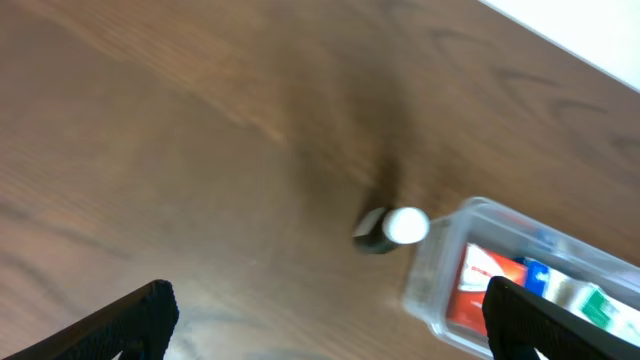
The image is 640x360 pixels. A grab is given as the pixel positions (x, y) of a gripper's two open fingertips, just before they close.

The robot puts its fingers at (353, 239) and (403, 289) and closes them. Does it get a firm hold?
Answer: No

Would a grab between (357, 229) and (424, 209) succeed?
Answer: Yes

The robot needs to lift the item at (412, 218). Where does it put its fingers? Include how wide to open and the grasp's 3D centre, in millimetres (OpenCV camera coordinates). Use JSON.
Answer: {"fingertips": [[376, 204], [418, 245]], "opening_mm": 53, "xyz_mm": [68, 41, 297]}

